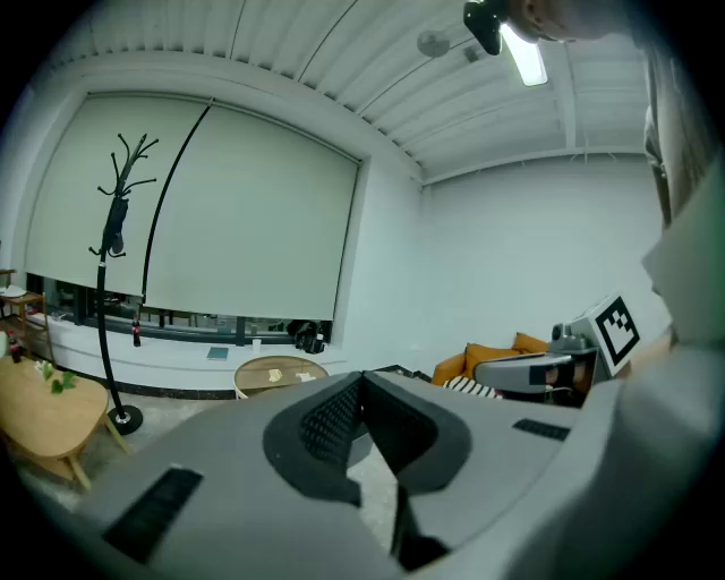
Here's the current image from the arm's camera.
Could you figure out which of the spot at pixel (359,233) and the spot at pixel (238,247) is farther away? The spot at pixel (359,233)
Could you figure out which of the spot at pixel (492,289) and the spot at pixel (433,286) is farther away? The spot at pixel (433,286)
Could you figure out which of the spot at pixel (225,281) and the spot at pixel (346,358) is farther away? The spot at pixel (346,358)
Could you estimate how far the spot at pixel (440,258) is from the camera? ~2.03 metres
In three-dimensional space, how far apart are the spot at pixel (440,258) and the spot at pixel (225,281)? ~2.27 metres
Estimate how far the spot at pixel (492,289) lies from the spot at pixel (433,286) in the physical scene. ~0.70 metres
